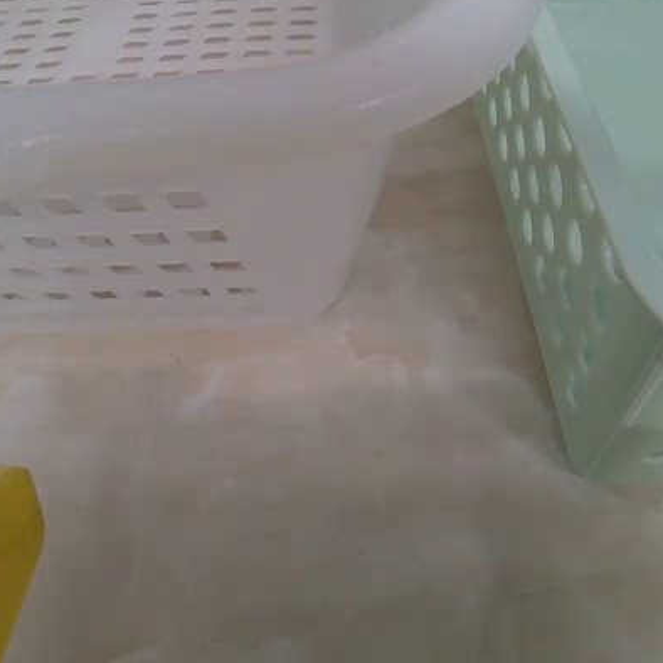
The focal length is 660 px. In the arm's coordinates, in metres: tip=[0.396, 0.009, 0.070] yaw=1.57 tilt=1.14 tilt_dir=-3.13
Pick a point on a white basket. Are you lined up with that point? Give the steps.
White basket: pixel (170, 58)
Where the gripper would land if lowered straight down: (372, 601)
Error right in the image ≈ -0.074 m
Error up in the image ≈ 0.184 m
Image right, in the arm's axes = (cos(yaw), sin(yaw)) = (cos(1.57), sin(1.57)) = (0.001, 1.000)
Image up, in the arm's axes = (-sin(yaw), cos(yaw)) = (-1.000, 0.001)
Move = error right × image right + error up × image up = -0.074 × (0.001, 1.000) + 0.184 × (-1.000, 0.001) = (-0.184, -0.074) m
Target = tip + move = (0.396, 0.009) + (-0.184, -0.074) = (0.212, -0.065) m
Length of the move = √((-0.184)² + (-0.074)²) = 0.198 m
Lined up (within 0.02 m)? 0.198 ≥ 0.02, so no
